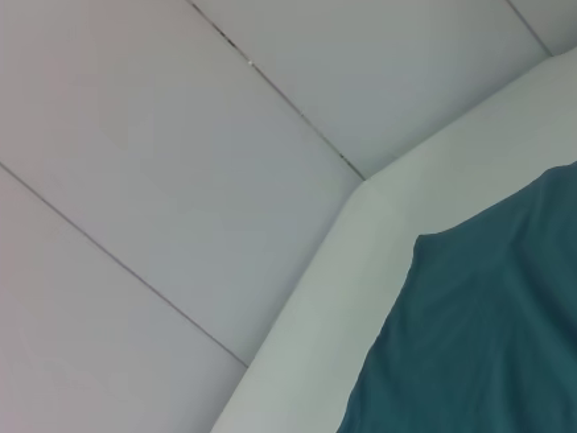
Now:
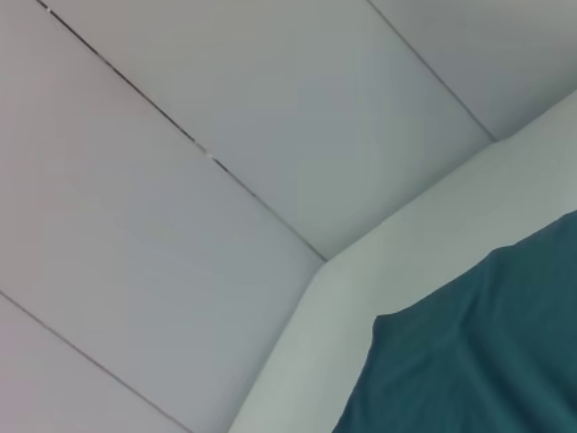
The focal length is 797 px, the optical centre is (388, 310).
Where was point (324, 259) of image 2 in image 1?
[362, 177]
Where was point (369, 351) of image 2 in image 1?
[408, 271]
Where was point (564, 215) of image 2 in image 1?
out of view
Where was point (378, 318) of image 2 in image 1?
[420, 238]
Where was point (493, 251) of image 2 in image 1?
[547, 171]
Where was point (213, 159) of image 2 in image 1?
[253, 66]
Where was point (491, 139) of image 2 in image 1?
[547, 53]
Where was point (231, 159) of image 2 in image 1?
[272, 67]
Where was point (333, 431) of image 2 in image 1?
[369, 349]
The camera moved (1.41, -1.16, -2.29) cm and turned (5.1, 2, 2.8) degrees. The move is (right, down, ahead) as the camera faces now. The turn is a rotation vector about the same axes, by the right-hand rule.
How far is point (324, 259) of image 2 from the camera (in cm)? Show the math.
Match in image 1: (362, 177)
Lens distortion: small
Corrected for the turn = (362, 177) rotated by (-5.1, -2, -2.8) degrees = (330, 251)
Parallax in y = 251 - 259 = -8 px, too small to triangulate
Depth: about 135.6 cm
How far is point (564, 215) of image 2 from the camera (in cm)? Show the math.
Match in image 1: out of view, so can't triangulate
Depth: about 74.2 cm
